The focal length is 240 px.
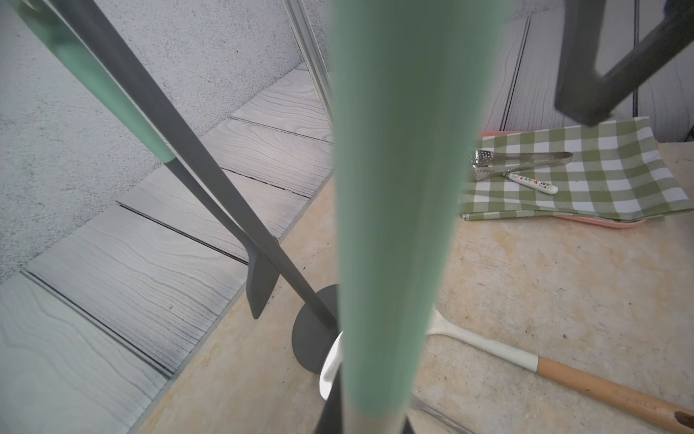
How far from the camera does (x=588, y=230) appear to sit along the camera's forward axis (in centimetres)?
35.5

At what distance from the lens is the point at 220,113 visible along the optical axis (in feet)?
1.580

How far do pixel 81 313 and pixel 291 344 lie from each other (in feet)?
0.966

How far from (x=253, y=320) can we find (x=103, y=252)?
238 mm

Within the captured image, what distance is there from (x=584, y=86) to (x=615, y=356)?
1.024 ft

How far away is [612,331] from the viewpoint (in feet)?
0.892

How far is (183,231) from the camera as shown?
0.436 meters

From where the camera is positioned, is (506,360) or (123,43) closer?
(123,43)

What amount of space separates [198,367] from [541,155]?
0.698 metres

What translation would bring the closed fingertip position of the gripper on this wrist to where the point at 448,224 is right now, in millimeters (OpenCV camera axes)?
(18, -51, -49)

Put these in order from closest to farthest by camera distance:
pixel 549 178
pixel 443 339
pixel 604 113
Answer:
1. pixel 604 113
2. pixel 443 339
3. pixel 549 178

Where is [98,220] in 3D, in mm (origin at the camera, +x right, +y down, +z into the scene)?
(-376, -14, 353)

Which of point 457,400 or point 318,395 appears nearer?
point 457,400

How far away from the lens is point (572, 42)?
0.087m

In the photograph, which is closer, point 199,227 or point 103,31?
point 103,31

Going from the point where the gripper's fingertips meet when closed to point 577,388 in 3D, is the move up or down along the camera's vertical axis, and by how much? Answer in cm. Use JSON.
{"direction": "down", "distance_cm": 9.8}

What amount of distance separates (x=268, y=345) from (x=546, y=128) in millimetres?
663

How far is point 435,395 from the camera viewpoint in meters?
0.284

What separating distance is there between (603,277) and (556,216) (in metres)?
0.100

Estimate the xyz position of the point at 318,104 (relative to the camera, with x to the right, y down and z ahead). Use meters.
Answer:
(-0.100, -0.322, 0.665)

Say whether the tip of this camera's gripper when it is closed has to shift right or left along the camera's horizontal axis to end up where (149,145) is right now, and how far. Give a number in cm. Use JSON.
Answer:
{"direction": "left", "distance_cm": 16.2}

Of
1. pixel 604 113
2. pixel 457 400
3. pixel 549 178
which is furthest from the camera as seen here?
pixel 549 178

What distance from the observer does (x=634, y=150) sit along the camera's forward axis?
0.398 metres

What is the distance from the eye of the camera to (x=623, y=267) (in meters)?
0.310

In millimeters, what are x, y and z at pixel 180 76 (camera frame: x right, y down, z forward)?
(-300, -247, 415)

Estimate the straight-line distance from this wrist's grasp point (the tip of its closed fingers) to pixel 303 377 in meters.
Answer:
0.298

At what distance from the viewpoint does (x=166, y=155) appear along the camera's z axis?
197 millimetres
